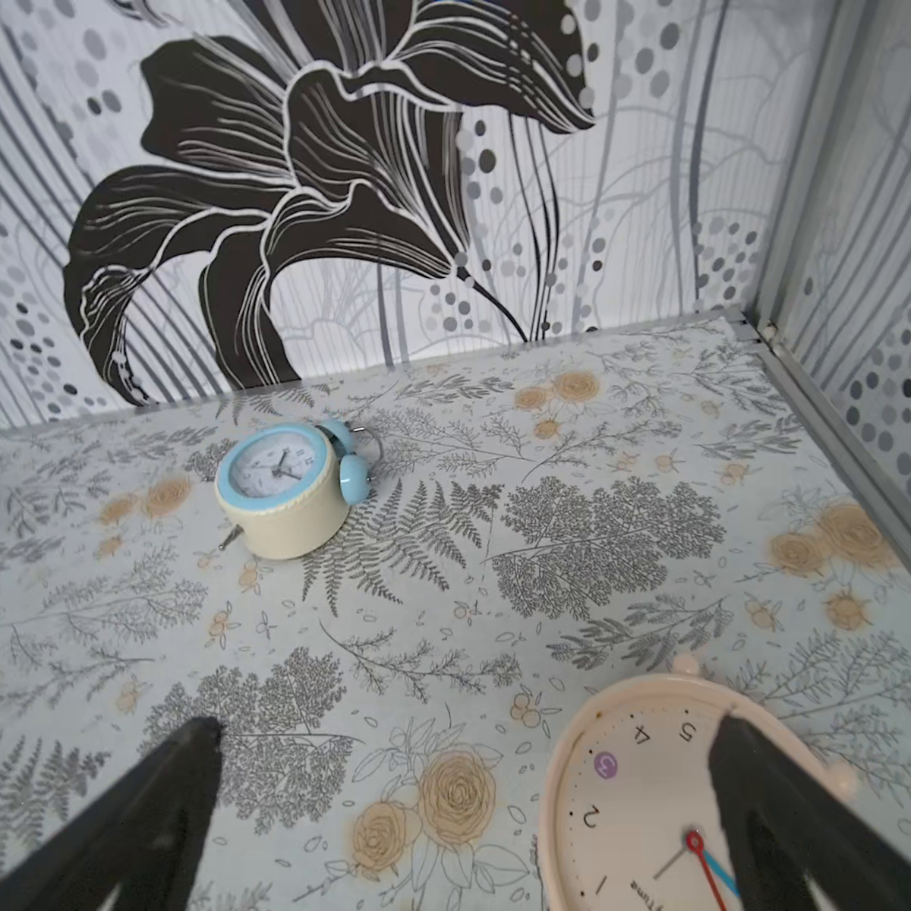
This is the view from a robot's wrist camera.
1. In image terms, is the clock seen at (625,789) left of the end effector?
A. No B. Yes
A
